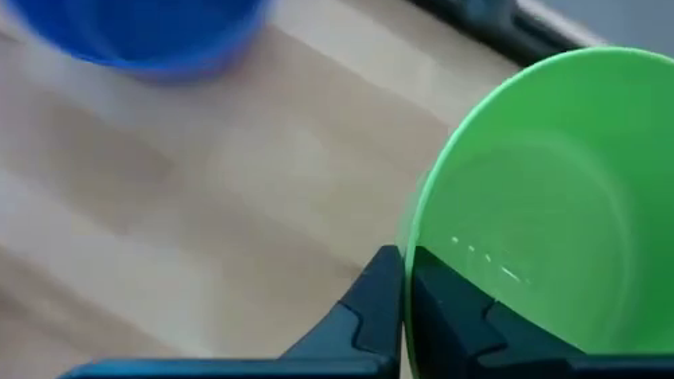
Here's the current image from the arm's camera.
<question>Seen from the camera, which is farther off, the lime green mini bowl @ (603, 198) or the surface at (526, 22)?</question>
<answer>the surface at (526, 22)</answer>
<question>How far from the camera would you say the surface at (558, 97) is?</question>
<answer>4.9 inches</answer>
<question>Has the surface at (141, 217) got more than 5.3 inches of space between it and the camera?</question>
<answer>yes</answer>
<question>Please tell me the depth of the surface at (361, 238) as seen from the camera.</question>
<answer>8.5 inches</answer>
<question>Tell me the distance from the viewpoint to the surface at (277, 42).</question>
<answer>9.1 inches</answer>
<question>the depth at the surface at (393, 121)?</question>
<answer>9.0 inches</answer>
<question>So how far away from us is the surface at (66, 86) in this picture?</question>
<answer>8.7 inches</answer>
